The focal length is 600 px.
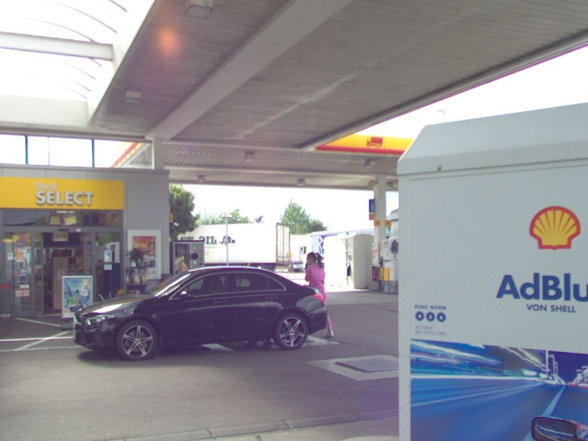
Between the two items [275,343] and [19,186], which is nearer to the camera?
[275,343]

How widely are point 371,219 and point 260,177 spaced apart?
205 inches

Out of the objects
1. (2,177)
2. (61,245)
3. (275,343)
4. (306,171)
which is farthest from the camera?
(306,171)

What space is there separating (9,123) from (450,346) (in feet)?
38.6

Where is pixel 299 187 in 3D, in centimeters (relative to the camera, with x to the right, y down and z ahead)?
(21, -160, 3038)

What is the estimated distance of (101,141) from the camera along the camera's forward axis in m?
16.9

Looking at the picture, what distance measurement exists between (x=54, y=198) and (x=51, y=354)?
6.92 metres

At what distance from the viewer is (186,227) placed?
43732 mm

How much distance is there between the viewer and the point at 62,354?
10008 millimetres

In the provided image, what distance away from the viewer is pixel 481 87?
11.3 ft

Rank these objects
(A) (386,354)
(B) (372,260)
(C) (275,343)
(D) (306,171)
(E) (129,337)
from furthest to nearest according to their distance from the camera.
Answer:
1. (B) (372,260)
2. (D) (306,171)
3. (C) (275,343)
4. (A) (386,354)
5. (E) (129,337)

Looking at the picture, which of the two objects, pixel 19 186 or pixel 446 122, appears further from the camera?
pixel 19 186

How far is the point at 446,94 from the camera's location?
368 centimetres

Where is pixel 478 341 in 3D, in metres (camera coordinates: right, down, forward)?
(3.46, 2.23, 11.51)

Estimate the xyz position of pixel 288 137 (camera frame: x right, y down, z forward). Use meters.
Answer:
(-0.18, -2.41, 18.22)

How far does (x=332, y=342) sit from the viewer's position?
11655mm

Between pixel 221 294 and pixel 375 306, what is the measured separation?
29.5 ft

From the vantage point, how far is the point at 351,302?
20613 millimetres

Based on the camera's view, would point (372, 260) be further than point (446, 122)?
Yes

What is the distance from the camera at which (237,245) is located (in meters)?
44.8

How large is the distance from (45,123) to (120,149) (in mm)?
5811

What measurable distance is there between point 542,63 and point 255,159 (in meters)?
18.0

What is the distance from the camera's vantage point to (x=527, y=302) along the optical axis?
333 cm
